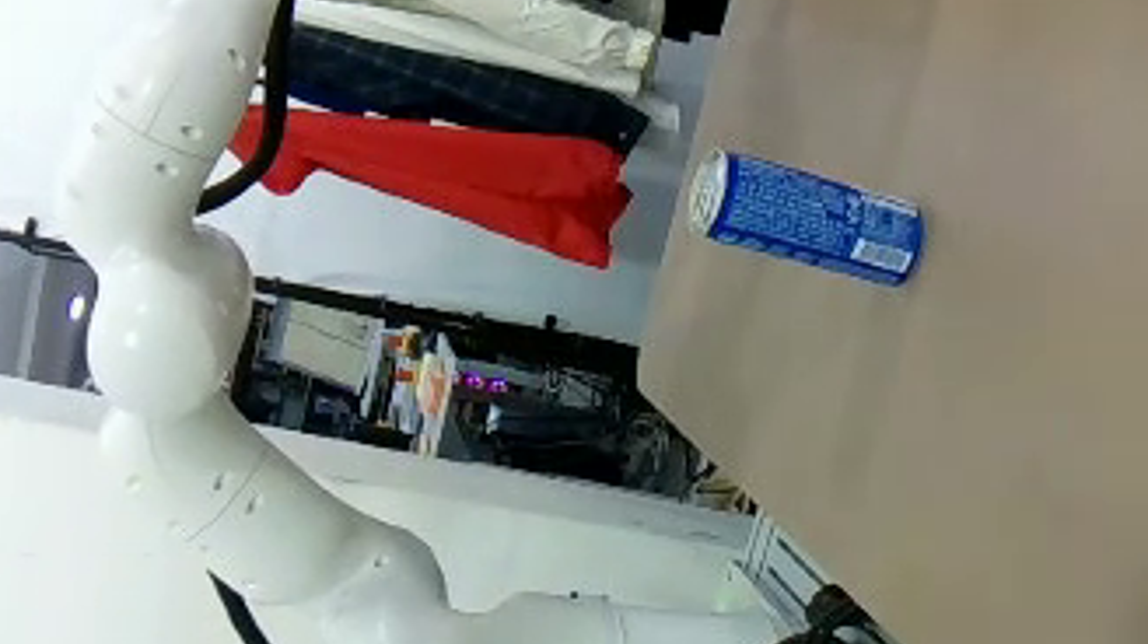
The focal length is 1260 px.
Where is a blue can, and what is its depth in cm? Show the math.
Pixel: (813, 215)
Opposite edges: (795, 260), (818, 175)
Span in pixels = √((818 − 795)² + (260 − 175)²) = 88 px
True span ≈ 5.1 cm
Distance from the camera = focal length × true span ÷ span in pixels = 1260 × 5.1 ÷ 88 = 73.0 cm
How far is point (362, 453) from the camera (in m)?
2.21
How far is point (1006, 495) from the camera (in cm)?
61.3
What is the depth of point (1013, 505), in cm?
60.7
